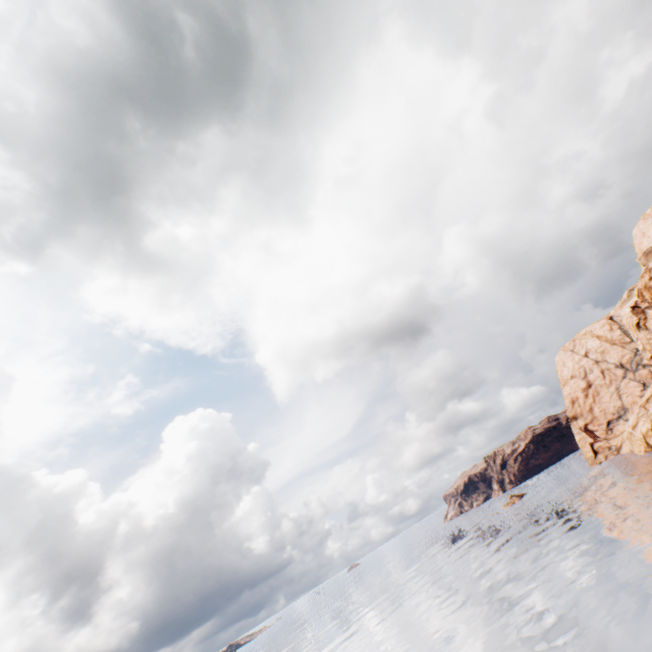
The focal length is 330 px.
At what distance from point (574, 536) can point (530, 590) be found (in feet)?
42.0

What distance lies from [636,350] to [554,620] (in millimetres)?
78627

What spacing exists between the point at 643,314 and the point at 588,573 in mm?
61751

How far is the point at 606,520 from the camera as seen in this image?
41.6 metres

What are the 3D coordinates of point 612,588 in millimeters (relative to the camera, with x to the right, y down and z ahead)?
(23614, 21601, 26844)

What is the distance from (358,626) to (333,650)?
29.6 ft

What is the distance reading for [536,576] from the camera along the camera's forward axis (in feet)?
126

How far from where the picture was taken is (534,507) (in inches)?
2940

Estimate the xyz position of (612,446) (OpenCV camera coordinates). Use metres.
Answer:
(67.74, 28.51, 77.00)

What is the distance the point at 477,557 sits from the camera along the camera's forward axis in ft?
207

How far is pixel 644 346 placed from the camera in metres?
69.5

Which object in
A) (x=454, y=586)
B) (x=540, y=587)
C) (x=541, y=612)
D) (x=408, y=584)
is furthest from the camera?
(x=408, y=584)

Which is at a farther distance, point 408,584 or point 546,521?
point 408,584

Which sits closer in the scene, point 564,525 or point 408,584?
point 564,525

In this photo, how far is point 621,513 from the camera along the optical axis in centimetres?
4047

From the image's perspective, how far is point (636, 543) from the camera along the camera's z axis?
3145cm

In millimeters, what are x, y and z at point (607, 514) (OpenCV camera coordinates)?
(37155, 24927, 43000)

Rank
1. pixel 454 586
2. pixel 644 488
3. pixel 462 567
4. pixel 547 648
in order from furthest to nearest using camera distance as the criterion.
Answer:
pixel 462 567
pixel 454 586
pixel 644 488
pixel 547 648

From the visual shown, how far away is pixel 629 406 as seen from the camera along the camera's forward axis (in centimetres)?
7969

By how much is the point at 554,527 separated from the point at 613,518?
1353 centimetres

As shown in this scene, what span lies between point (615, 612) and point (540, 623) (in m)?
7.16

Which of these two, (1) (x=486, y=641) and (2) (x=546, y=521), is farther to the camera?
(2) (x=546, y=521)

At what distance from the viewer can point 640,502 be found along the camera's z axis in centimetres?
4034
